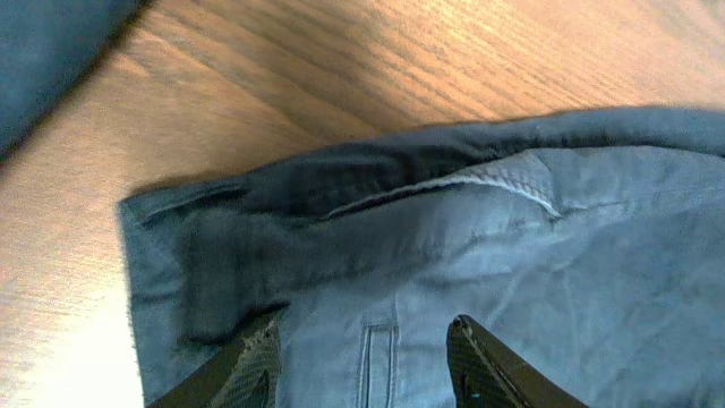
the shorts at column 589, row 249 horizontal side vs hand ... right
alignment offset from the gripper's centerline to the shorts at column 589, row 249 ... 163 millimeters right, then 73 millimeters down
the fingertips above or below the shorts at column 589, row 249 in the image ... below
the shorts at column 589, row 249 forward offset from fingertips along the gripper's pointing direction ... 153 millimeters
